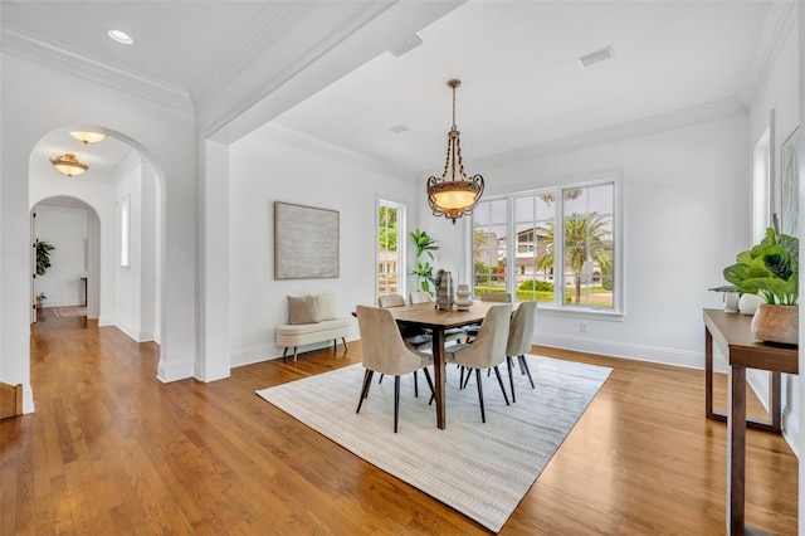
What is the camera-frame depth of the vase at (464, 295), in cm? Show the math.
Edges: (464, 283), (464, 310)
Real size across the view ≈ 25.1 cm
Size in pixels = 310 - 283 = 27 px
Focal length ≈ 350 px
Distance from the camera = focal length × real size / size in pixels = 350 × 25.1 / 27 = 325.4 cm
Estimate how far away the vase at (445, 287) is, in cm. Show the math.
Edges: (444, 269), (444, 311)
Real size across the view ≈ 38.8 cm
Size in pixels = 311 - 269 = 42 px
Distance from the camera = focal length × real size / size in pixels = 350 × 38.8 / 42 = 323.3 cm
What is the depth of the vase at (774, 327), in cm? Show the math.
Edges: (750, 324), (798, 324)
Real size across the view ≈ 17.6 cm
Size in pixels = 798 - 750 = 48 px
Distance from the camera = focal length × real size / size in pixels = 350 × 17.6 / 48 = 128.3 cm
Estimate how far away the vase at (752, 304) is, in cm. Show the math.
Edges: (738, 302), (764, 302)
Real size across the view ≈ 15.7 cm
Size in pixels = 764 - 738 = 26 px
Distance from the camera = focal length × real size / size in pixels = 350 × 15.7 / 26 = 211.3 cm
